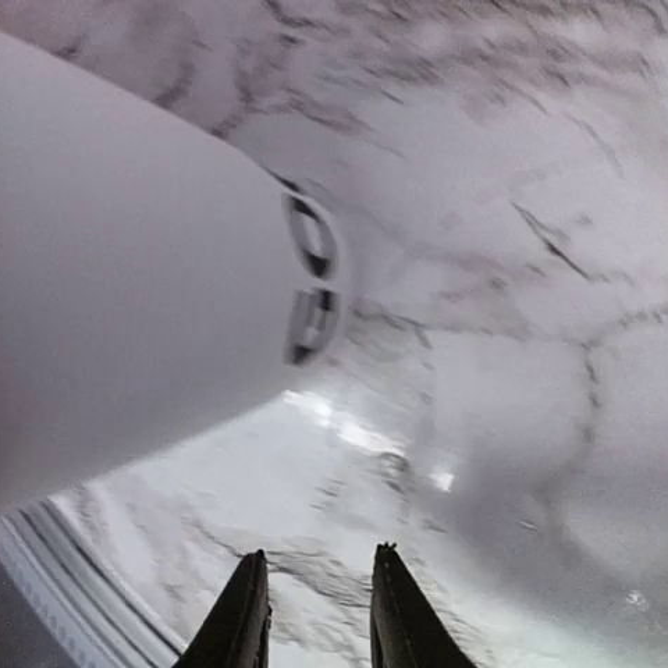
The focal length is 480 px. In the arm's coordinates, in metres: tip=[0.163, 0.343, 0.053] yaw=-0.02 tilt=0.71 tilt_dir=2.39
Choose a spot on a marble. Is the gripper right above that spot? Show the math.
Marble: at (537, 411)
Going straight down, the gripper lands at: (387, 518)
Gap right in the image ≈ 0.038 m
Gap up in the image ≈ 0.032 m
Image right, in the arm's axes = (cos(yaw), sin(yaw)) = (cos(-0.02), sin(-0.02)) = (1.000, -0.020)
Image up, in the arm's axes = (-sin(yaw), cos(yaw)) = (0.020, 1.000)
Move = gap right × image right + gap up × image up = 0.038 × (1.000, -0.020) + 0.032 × (0.020, 1.000) = (0.039, 0.031) m
Target = tip + move = (0.163, 0.343) + (0.039, 0.031) = (0.202, 0.374) m
Length of the move = √(0.039² + 0.031²) = 0.050 m
Lined up (within 0.02 m)? 0.050 ≥ 0.02, so no
